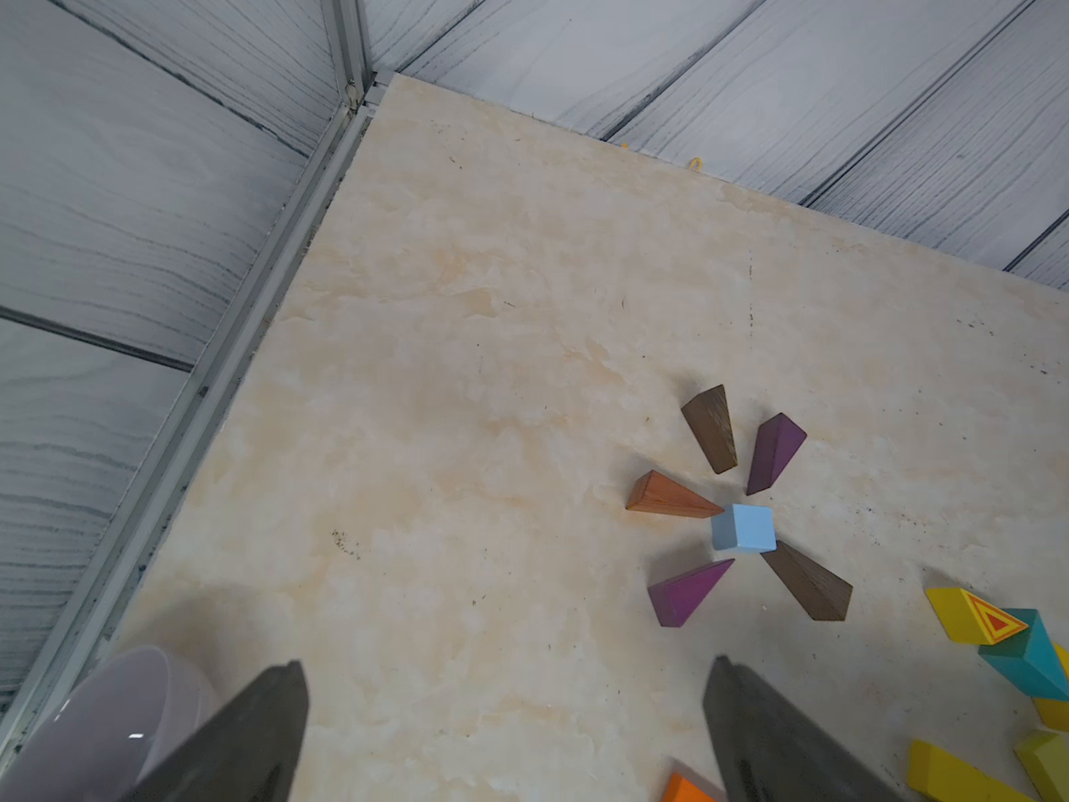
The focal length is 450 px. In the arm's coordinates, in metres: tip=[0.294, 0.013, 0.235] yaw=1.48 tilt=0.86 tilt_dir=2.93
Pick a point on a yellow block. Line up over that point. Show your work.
Yellow block: at (961, 615)
Going straight down, the gripper lands at: (449, 637)
Error right in the image ≈ 0.374 m
Error up in the image ≈ 0.012 m
Image right, in the arm's axes = (cos(yaw), sin(yaw)) = (cos(1.48), sin(1.48)) = (0.091, 0.996)
Image up, in the arm's axes = (-sin(yaw), cos(yaw)) = (-0.996, 0.091)
Move = error right × image right + error up × image up = 0.374 × (0.091, 0.996) + 0.012 × (-0.996, 0.091) = (0.022, 0.374) m
New position = tip + move = (0.294, 0.013) + (0.022, 0.374) = (0.316, 0.387) m
Length of the move = √(0.022² + 0.374²) = 0.375 m
Lined up to begin with (within 0.02 m)? 0.375 ≥ 0.02, so no
